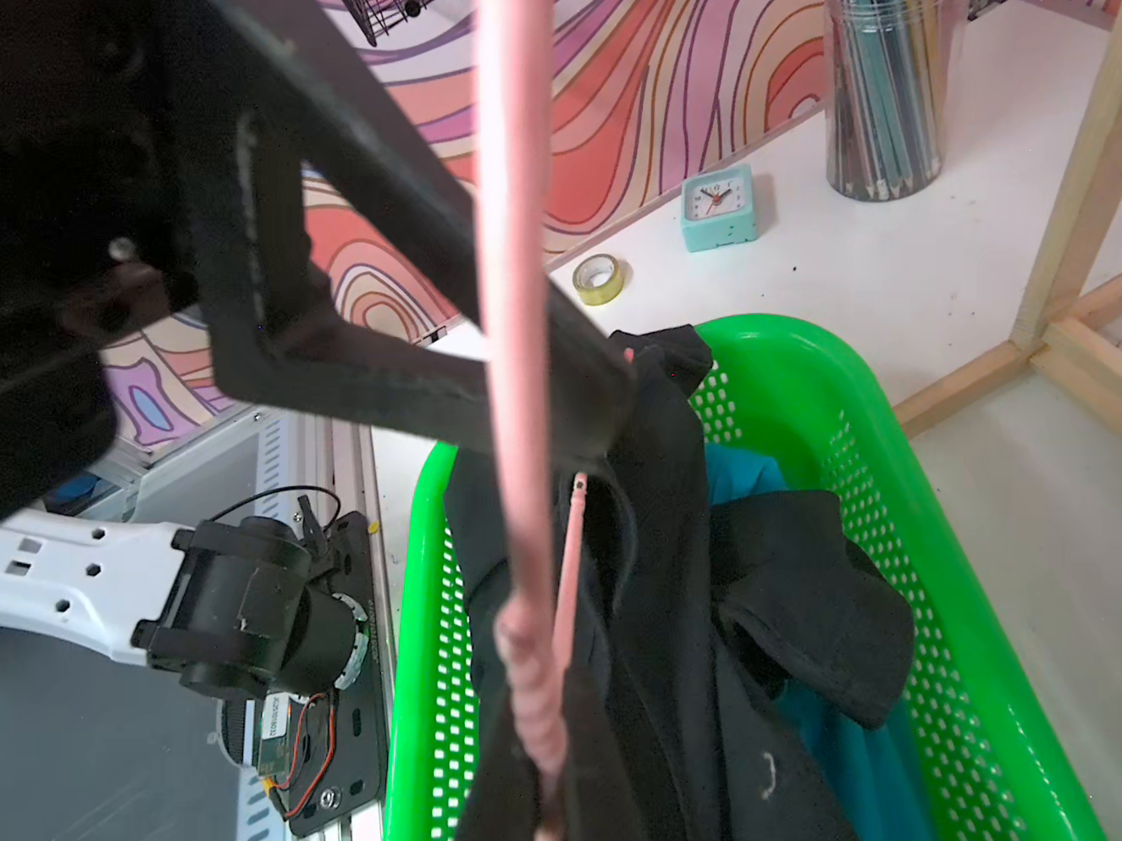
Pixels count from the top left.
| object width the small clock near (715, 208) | 6.2 centimetres |
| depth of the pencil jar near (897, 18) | 35.6 centimetres |
